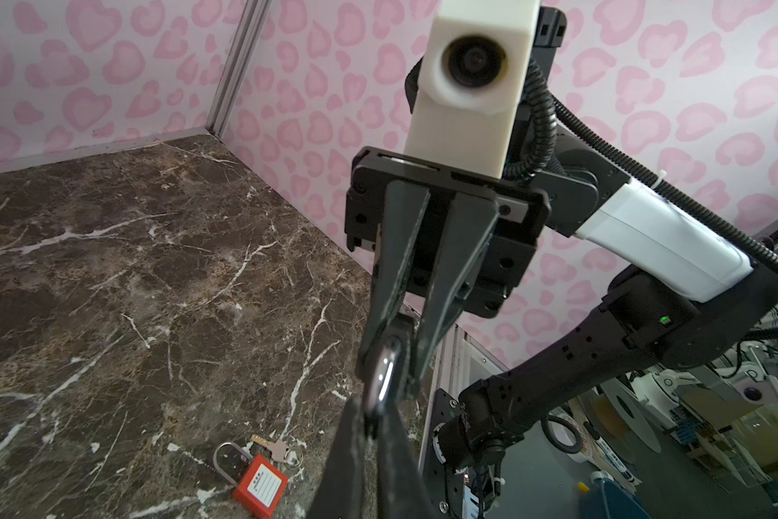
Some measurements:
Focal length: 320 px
Q: Must the jaws be moved left so they line up with the key at (276,450)?
A: yes
Q: how much further forward from the jaw tips to the key at (276,450)
Roughly is fine.
A: 18 centimeters
